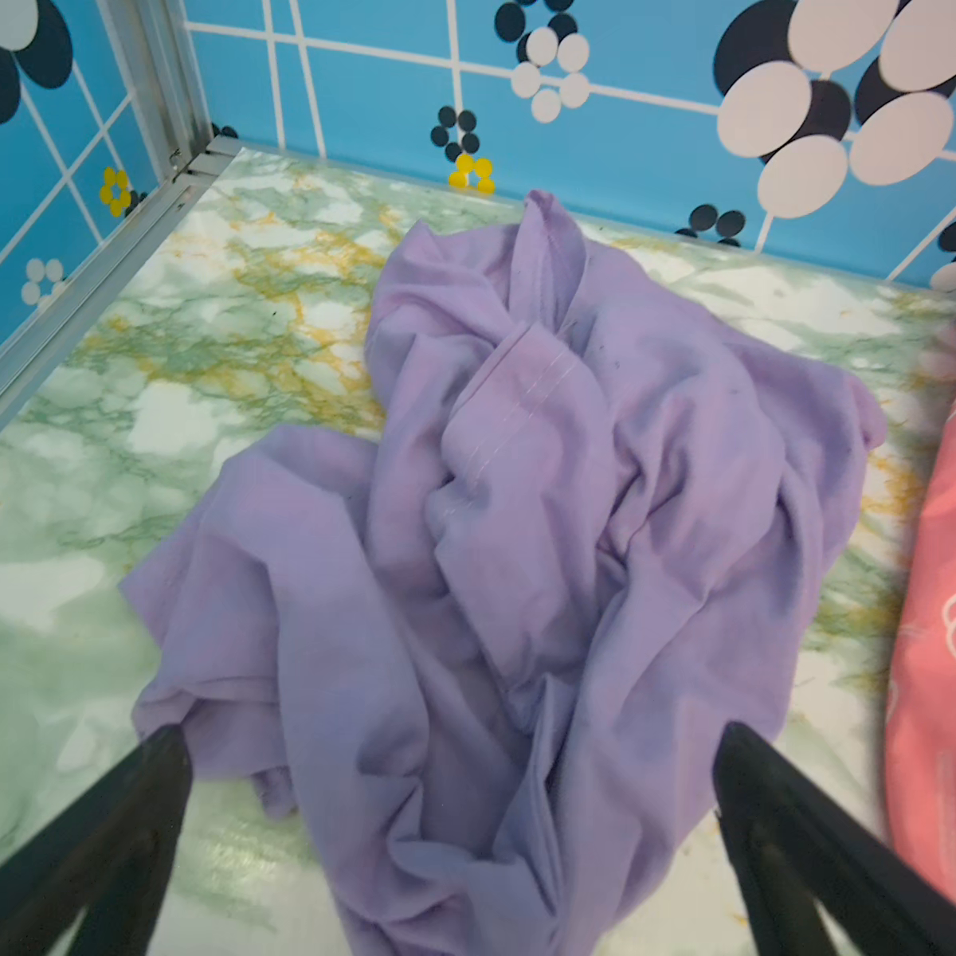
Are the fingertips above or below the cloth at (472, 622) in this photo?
below

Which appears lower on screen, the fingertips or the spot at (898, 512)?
the fingertips

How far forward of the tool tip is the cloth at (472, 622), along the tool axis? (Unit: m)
0.080

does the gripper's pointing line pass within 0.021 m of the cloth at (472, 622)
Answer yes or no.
no

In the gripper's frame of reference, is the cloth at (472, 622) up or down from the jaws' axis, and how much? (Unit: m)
down 0.048

